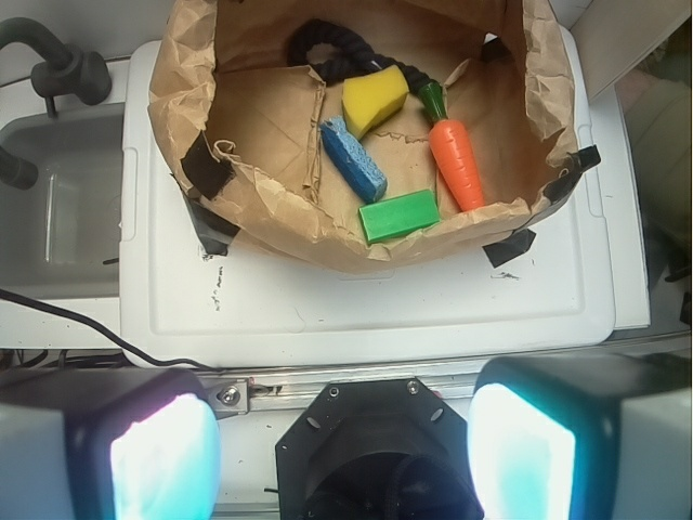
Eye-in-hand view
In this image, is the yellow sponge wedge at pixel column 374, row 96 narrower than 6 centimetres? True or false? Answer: True
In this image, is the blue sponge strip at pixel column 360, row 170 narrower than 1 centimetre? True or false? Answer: False
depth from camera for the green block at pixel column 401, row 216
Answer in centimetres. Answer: It's about 28.3 centimetres away.
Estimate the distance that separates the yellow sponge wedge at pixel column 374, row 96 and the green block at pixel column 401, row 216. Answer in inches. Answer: Roughly 3.8 inches in a straight line.
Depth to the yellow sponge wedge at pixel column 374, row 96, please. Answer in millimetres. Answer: Close to 276 millimetres.
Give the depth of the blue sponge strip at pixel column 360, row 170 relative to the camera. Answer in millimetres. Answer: 274 millimetres, roughly.
